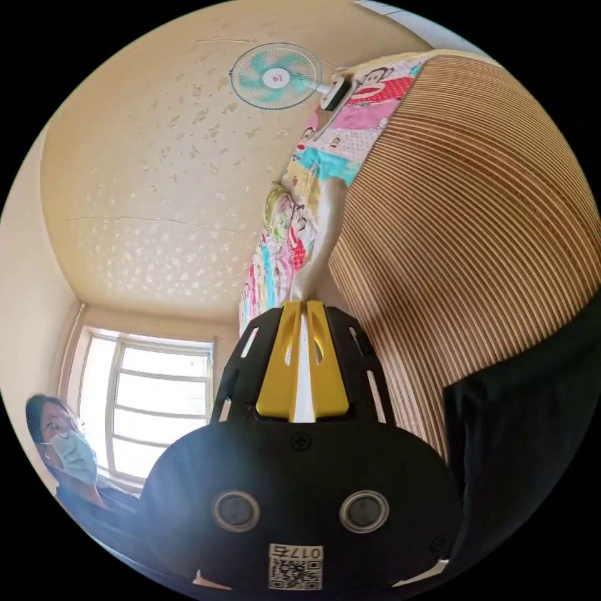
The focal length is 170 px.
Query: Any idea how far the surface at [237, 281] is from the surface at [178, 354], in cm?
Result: Somewhere around 141 cm.
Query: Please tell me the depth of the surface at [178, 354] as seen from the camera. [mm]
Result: That's 2025 mm.
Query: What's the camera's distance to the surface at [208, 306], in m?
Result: It's 2.00 m away.
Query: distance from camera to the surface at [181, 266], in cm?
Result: I'd say 144 cm.
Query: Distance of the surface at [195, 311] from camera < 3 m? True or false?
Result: true
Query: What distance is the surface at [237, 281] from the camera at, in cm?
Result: Maybe 176 cm.
